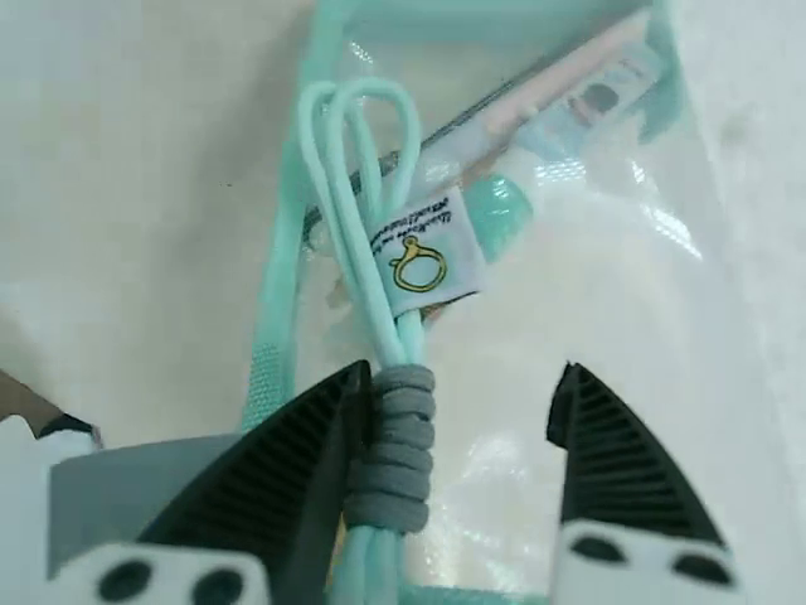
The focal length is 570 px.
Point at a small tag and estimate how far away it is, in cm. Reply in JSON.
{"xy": [426, 257], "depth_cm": 13.5}
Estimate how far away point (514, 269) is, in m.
0.24
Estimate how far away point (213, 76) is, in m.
0.22
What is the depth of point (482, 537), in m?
0.27
